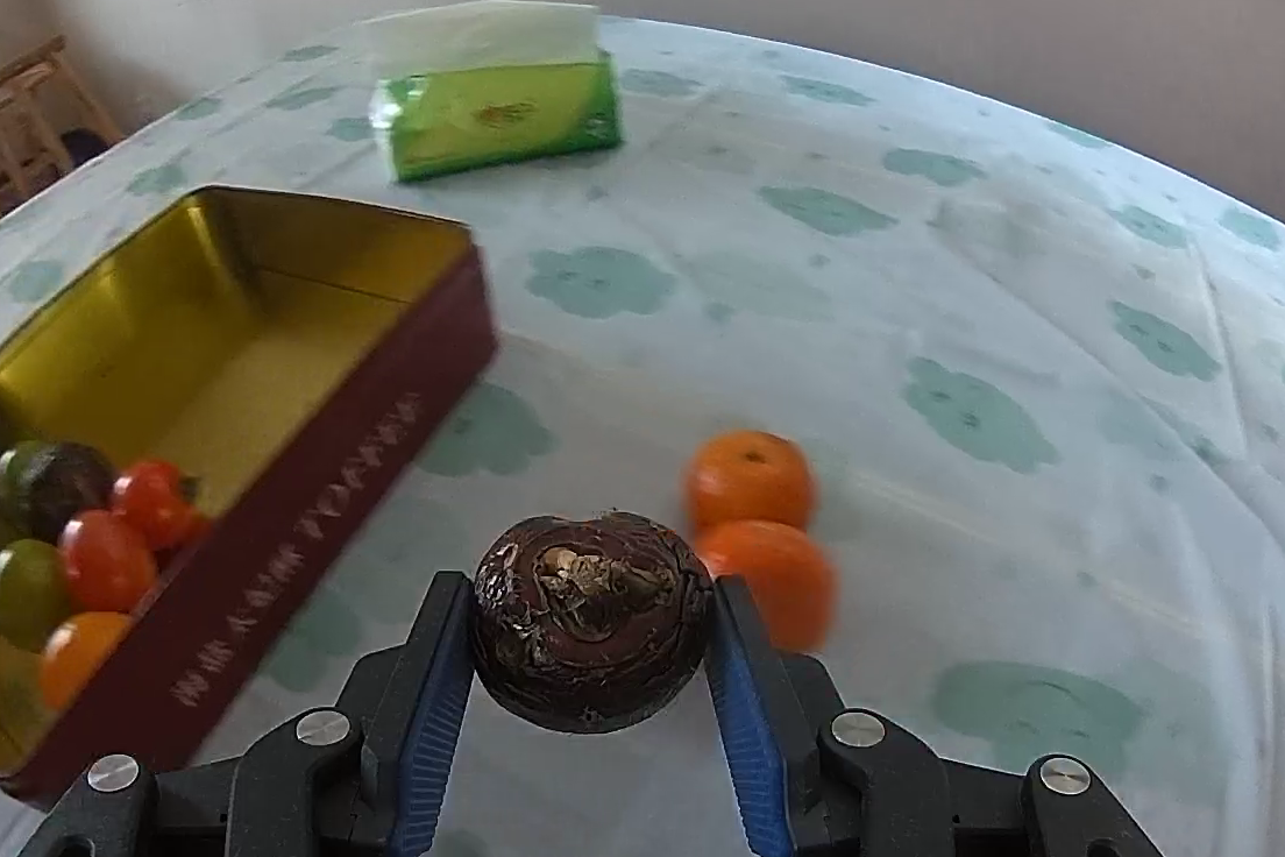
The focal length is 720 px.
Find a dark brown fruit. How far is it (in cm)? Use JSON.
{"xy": [590, 620], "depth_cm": 10.2}
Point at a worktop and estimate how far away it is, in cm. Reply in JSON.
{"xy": [992, 340], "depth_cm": 26.5}
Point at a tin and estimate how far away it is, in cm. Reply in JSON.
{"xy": [305, 538], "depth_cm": 19.4}
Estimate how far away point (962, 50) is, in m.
0.62
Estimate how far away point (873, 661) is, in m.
0.18
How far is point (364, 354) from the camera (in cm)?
20.1
